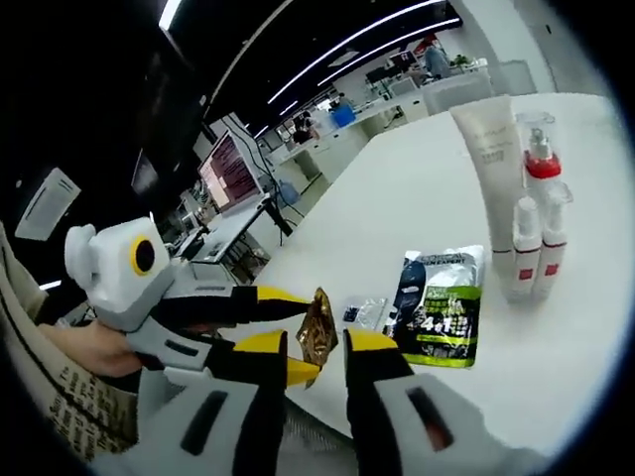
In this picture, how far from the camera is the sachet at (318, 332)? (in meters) 0.13
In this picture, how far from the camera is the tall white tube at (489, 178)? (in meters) 0.12
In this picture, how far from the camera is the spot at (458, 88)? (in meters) 0.70
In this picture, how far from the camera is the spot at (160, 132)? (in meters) 0.50
